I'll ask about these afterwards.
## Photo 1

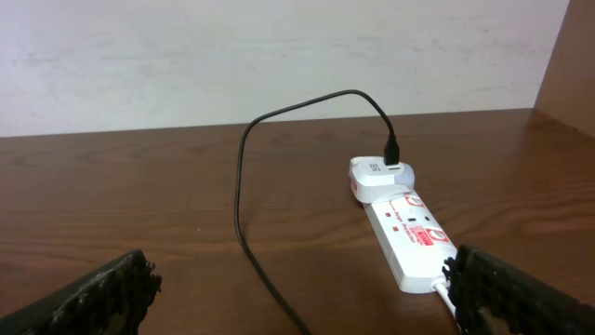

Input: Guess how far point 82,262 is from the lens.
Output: ~12.3 inches.
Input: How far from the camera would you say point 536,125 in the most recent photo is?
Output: ~22.1 inches.
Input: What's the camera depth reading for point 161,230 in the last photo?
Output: ~13.8 inches.
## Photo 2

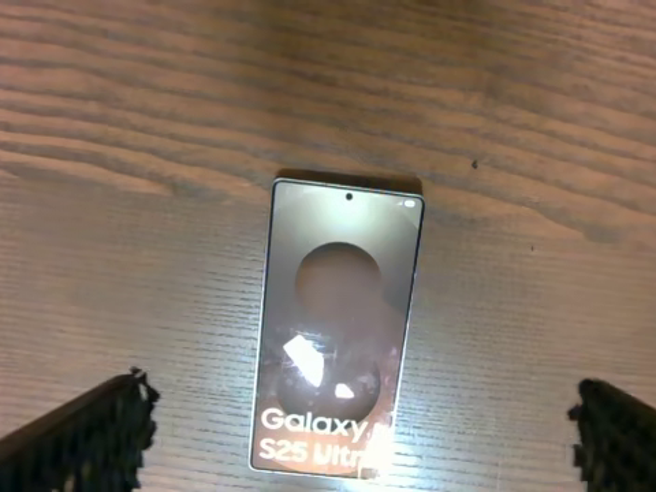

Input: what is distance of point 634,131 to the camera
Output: ~8.5 inches.
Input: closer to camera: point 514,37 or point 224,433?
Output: Point 514,37.
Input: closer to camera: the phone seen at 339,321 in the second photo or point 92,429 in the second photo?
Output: Point 92,429 in the second photo.
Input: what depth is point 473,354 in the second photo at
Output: ~9.6 inches.
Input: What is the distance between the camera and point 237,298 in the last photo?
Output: ~9.5 inches.
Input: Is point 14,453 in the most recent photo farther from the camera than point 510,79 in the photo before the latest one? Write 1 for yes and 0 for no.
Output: 0
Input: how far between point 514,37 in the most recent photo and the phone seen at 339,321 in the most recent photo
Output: ~6.6 inches.
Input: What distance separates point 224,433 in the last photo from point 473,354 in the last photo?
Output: ~5.8 inches.
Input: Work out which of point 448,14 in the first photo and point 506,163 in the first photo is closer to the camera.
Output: Point 506,163 in the first photo.
